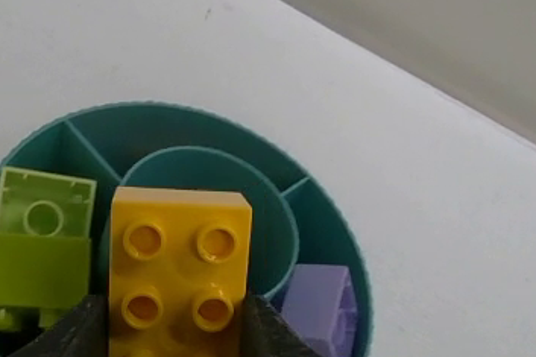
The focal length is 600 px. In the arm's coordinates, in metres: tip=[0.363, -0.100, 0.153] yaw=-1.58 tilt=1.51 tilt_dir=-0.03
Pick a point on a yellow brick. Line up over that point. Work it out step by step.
Yellow brick: pixel (179, 242)
Going straight down, the gripper lands at: (172, 307)
Gap right in the picture ~ -0.004 m
Gap up in the picture ~ 0.006 m
Picture right, in the arm's axes = (cos(yaw), sin(yaw)) = (cos(-1.58), sin(-1.58)) = (-0.009, -1.000)
Picture up, in the arm's axes = (-sin(yaw), cos(yaw)) = (1.000, -0.009)
Move = gap right * picture right + gap up * picture up = -0.004 * (-0.009, -1.000) + 0.006 * (1.000, -0.009) = (0.006, 0.004) m
Target = tip + move = (0.363, -0.100) + (0.006, 0.004) = (0.369, -0.096) m
Distance to move = sqrt(0.006**2 + 0.004**2) = 0.007 m
Lined up already (within 0.02 m)? 0.007 < 0.02, so yes
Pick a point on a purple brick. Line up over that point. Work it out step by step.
Purple brick: pixel (318, 303)
Going straight down, the gripper lands at: (172, 307)
Gap right in the picture ~ 0.061 m
Gap up in the picture ~ 0.029 m
Picture right, in the arm's axes = (cos(yaw), sin(yaw)) = (cos(-1.58), sin(-1.58)) = (-0.009, -1.000)
Picture up, in the arm's axes = (-sin(yaw), cos(yaw)) = (1.000, -0.009)
Move = gap right * picture right + gap up * picture up = 0.061 * (-0.009, -1.000) + 0.029 * (1.000, -0.009) = (0.028, -0.061) m
Target = tip + move = (0.363, -0.100) + (0.028, -0.061) = (0.391, -0.161) m
Distance to move = sqrt(0.028**2 + (-0.061)**2) = 0.067 m
Lined up already (within 0.02 m)? 0.067 >= 0.02, so no
